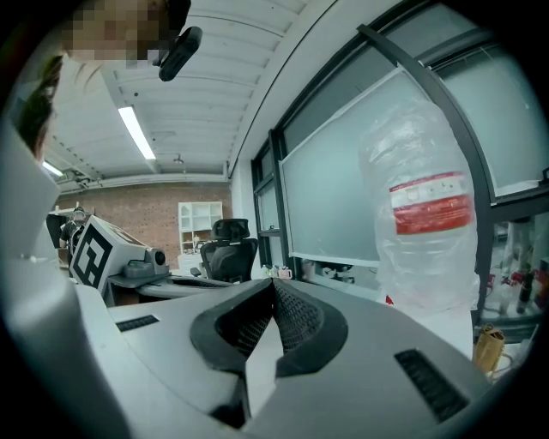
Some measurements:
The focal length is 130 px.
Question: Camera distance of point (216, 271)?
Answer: 0.940 metres.

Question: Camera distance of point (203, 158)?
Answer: 2.516 metres.

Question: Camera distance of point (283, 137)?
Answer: 1.677 metres.

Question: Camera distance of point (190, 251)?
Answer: 2.507 metres.

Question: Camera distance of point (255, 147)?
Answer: 2.117 metres.

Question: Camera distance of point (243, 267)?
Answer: 1.076 metres.

